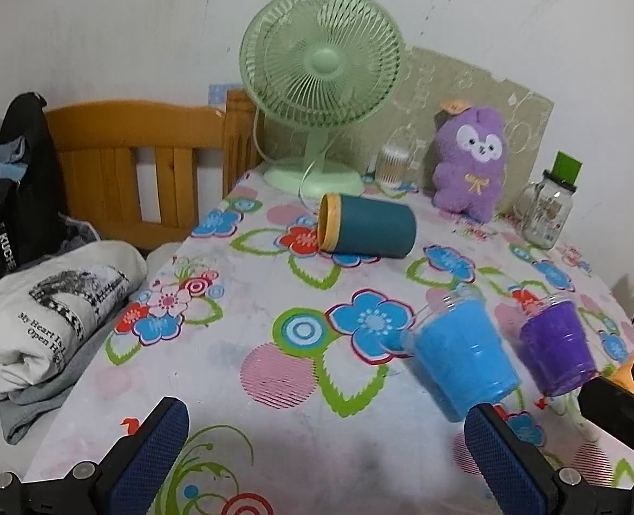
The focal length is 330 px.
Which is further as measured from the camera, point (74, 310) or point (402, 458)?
point (74, 310)

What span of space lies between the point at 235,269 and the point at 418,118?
1.561 feet

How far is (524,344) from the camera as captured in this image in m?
0.30

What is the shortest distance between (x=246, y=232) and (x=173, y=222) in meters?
0.42

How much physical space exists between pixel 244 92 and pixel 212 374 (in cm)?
51.2

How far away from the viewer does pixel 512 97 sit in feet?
1.74

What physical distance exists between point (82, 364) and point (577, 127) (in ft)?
3.23

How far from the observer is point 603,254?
65.0 centimetres

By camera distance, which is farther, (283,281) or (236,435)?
(283,281)

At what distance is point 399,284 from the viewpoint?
354 millimetres

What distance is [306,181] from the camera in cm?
52.6

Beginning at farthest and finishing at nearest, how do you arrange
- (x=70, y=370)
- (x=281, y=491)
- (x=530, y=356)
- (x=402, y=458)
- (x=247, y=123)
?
(x=247, y=123) > (x=70, y=370) > (x=530, y=356) > (x=402, y=458) > (x=281, y=491)

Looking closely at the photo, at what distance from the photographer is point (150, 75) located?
0.58 meters

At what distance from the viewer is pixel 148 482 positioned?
68 mm

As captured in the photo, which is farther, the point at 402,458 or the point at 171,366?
the point at 171,366

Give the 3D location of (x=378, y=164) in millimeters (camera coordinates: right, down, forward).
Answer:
(117, -181, 618)

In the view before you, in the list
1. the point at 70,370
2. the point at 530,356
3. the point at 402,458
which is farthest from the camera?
the point at 70,370

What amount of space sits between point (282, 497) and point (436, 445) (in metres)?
0.11

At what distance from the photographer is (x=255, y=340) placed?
0.26 m

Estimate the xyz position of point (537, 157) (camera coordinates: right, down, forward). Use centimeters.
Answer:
(46.8, -23.2, 58.1)

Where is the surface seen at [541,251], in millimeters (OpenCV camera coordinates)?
(417, -26, 523)

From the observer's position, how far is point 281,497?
0.506 ft

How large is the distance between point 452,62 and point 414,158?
0.22 metres
